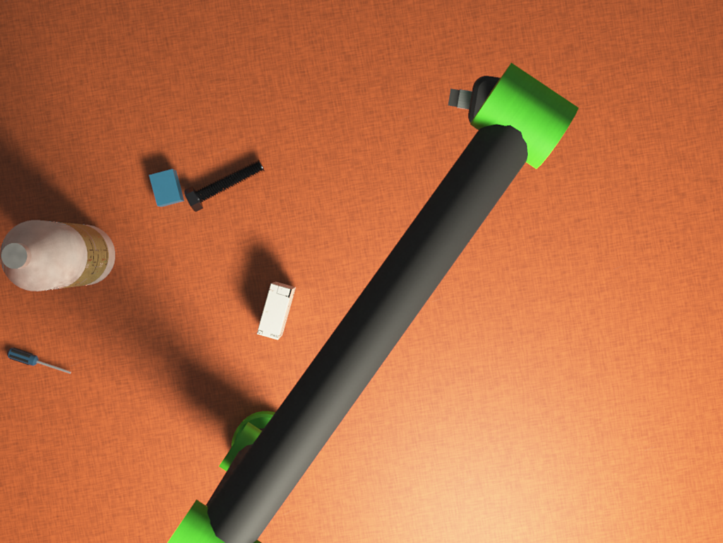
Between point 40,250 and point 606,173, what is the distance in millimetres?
799

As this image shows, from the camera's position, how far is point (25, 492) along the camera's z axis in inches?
60.38

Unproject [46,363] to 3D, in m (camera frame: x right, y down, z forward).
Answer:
(-0.458, 0.134, 1.520)

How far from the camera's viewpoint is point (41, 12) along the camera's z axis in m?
1.520

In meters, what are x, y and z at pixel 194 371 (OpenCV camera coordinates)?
(-0.244, 0.146, 1.530)

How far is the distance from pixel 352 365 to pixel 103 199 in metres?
0.706

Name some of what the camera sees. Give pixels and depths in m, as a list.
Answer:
- box (276, 310): 1.446 m
- block (166, 187): 1.494 m

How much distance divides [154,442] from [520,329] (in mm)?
562

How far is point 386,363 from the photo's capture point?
5.018ft

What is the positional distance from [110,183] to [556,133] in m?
0.776

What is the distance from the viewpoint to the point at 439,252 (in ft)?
3.179

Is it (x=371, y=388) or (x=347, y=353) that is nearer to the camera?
(x=347, y=353)

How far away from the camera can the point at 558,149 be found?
1523 mm

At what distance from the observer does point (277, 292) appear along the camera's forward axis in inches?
56.90

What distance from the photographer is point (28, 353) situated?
152.0cm

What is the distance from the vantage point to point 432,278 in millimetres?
972

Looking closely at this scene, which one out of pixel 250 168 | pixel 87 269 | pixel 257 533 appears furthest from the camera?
pixel 250 168

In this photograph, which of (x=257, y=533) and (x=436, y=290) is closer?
(x=257, y=533)
